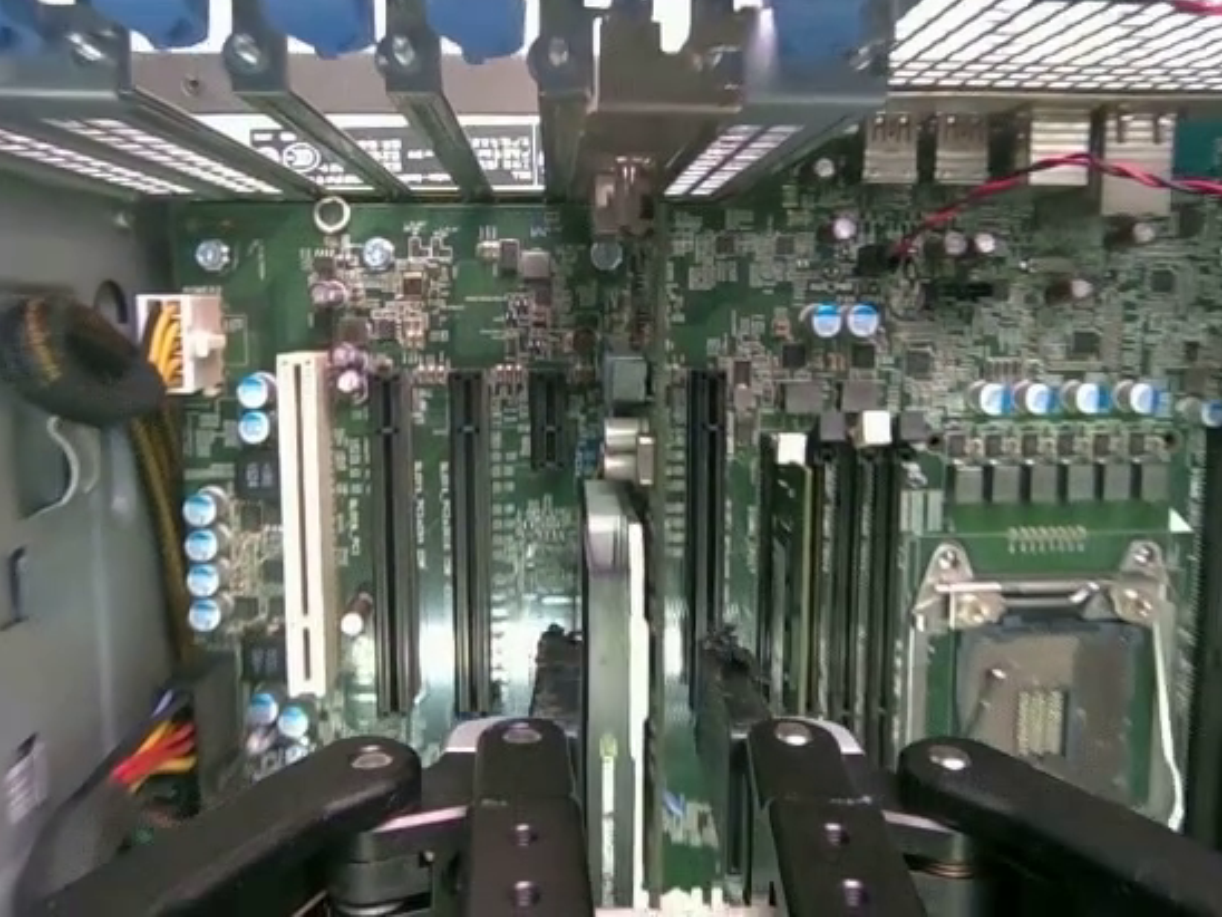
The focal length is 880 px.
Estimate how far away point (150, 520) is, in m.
0.223
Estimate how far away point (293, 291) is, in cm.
22.4
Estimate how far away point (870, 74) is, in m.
0.119
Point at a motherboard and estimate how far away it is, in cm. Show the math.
Location: (904, 471)
Endpoints: (190, 573), (1202, 477)
Span in the image = √((1202 − 190)² + (573 − 477)²) = 1017 px
Real span ≈ 27.2 cm
Depth = focal length × real span ÷ span in the image = 880 × 27.2 ÷ 1017 = 23.5 cm
